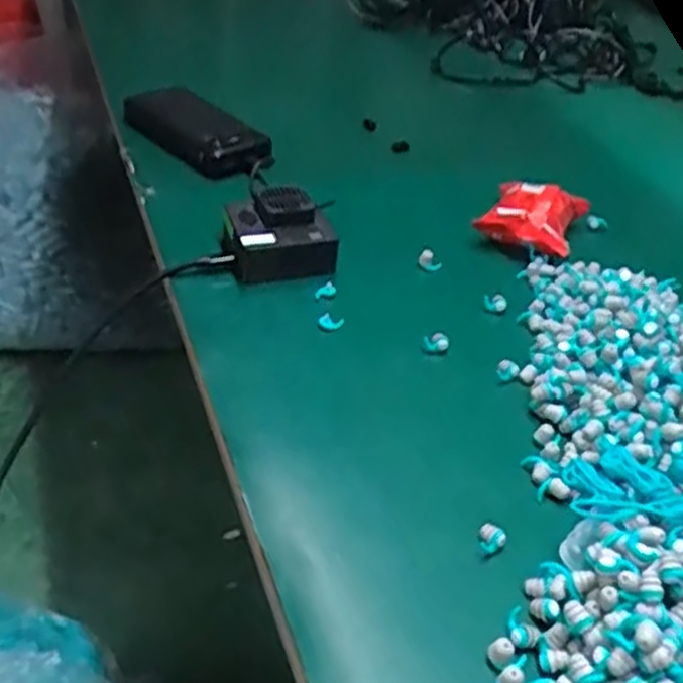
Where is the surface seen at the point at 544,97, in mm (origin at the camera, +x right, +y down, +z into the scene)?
(263, -316, 1005)

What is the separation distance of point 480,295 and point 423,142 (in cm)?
28.6

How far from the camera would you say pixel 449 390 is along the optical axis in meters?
0.54

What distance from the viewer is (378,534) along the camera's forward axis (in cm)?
44.1

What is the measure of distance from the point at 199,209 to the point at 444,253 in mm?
236

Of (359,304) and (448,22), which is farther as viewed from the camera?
(448,22)

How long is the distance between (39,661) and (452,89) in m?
0.79

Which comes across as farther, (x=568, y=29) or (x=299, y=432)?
(x=568, y=29)

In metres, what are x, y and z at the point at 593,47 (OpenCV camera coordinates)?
(0.353, -0.411, 1.086)

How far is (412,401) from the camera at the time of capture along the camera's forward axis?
1.729ft

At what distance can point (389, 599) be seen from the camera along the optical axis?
40.6 cm

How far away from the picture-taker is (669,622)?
36.0 centimetres

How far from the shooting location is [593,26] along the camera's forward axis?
1099 millimetres

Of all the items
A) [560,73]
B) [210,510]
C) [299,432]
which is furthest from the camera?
[210,510]

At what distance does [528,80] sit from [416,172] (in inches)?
13.65

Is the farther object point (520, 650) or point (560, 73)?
point (560, 73)

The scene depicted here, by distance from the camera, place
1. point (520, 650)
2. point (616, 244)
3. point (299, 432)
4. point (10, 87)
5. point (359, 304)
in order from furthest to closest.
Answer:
point (10, 87) > point (616, 244) > point (359, 304) > point (299, 432) > point (520, 650)

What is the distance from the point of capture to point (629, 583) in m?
0.37

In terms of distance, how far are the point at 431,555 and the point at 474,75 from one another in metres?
0.76

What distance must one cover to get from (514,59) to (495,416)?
705 mm

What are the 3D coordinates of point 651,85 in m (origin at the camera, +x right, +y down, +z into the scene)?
(0.418, -0.346, 1.047)

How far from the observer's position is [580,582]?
389 mm

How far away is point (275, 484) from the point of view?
456 mm
